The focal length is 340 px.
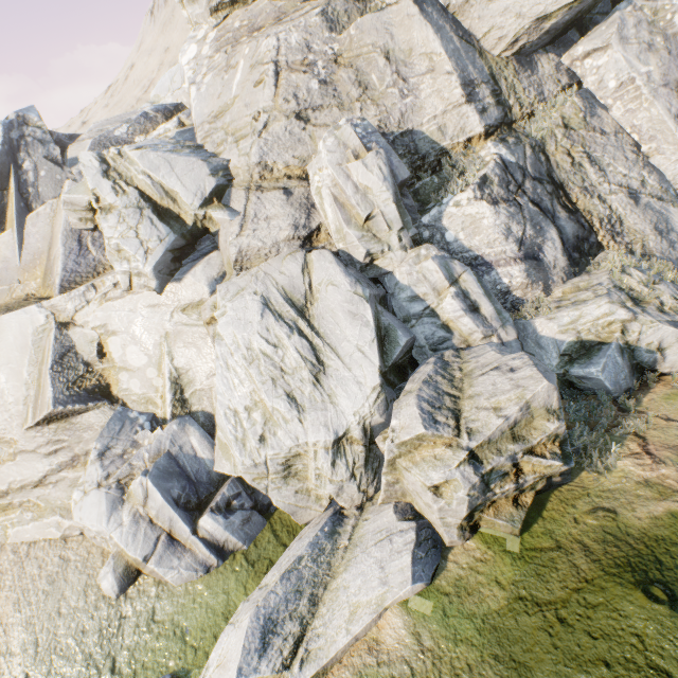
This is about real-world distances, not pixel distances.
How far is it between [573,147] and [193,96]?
45.2ft

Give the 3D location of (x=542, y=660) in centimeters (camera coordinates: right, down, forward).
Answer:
(282, 444, 468)

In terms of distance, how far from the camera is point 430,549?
6402 millimetres

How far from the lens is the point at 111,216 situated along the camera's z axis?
35.1 ft

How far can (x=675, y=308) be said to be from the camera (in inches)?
309

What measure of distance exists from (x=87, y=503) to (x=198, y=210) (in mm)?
8857

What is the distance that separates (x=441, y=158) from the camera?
1042 cm

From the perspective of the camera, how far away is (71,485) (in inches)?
387

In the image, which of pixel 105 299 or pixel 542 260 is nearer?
pixel 542 260

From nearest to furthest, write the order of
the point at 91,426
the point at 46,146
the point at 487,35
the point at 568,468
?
the point at 568,468 < the point at 91,426 < the point at 487,35 < the point at 46,146

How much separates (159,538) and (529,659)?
7.88 meters

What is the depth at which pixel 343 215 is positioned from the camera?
368 inches

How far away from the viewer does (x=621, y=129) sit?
10703mm

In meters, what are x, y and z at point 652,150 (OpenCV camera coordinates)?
(9.66, -5.80, 10.46)

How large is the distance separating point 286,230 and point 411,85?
6.12 meters

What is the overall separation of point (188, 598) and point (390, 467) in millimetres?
5583

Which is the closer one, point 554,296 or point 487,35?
point 554,296

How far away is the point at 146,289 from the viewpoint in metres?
10.8

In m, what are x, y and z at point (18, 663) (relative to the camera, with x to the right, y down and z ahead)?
(-7.09, 7.18, 7.50)

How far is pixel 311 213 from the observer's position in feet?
33.9

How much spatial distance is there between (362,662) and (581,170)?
13585 mm

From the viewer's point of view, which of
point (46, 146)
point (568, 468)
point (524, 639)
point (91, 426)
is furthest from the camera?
point (46, 146)

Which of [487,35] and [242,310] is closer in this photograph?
[242,310]
